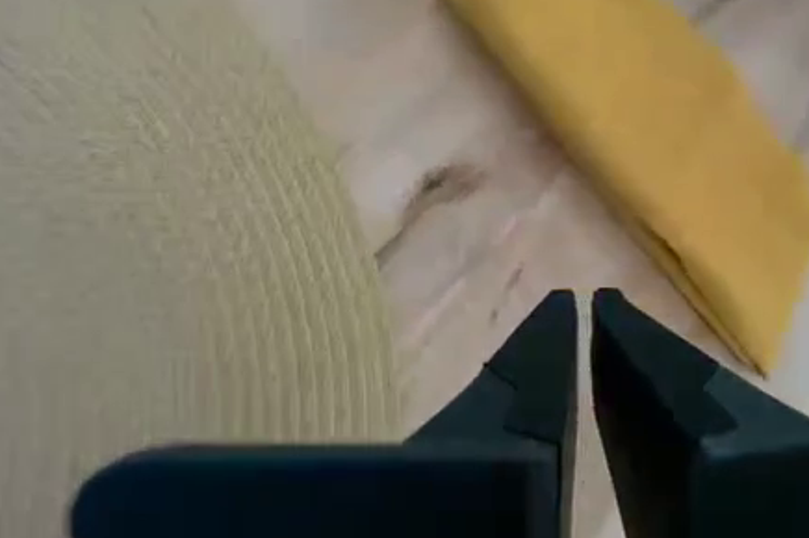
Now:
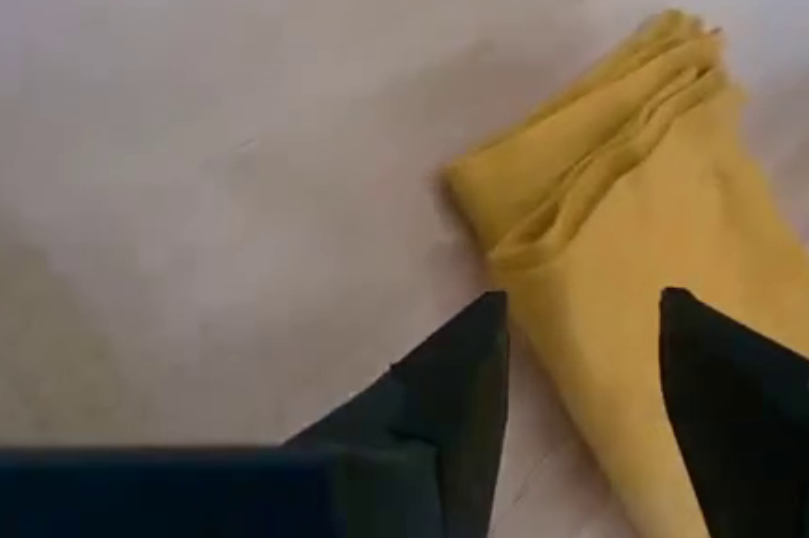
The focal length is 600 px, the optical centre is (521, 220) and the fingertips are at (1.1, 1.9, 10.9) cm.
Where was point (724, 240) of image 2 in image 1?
[620, 5]
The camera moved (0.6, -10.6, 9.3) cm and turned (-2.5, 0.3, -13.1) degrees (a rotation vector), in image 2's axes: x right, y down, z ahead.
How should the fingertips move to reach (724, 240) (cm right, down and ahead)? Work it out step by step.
In image 1: (620, 5)
Lens distortion: small
Without the rotation = (620, 5) rotated by (2.5, -0.3, 13.1) degrees = (668, 4)
Parallax in y = 4 − 240 = -236 px
Pixels from centre = 4 − 220 = -216 px
Depth = (focal length × move down − pixels from centre × move ahead) / parallax = (600 × (-10.6) − (-216) × 9.3) / (-236) = (-6360 − (-2008.8)) / (-236) = -4351.2 / (-236) = 18.4 cm
Right of the camera = (x − centre x) × depth / focal length = (724 − 521) × 18.4 / 600 = 6.2 cm
Down from the camera = (y − centre y) × depth / focal length = (240 − 220) × 18.4 / 600 = 0.6 cm
From the fingertips = (right, down, depth) − fingertips = (6.2, 0.6, 18.4) − (1.1, 1.9, 10.9) = (5.1, -1.3, 7.5) cm
Between the fingers? no
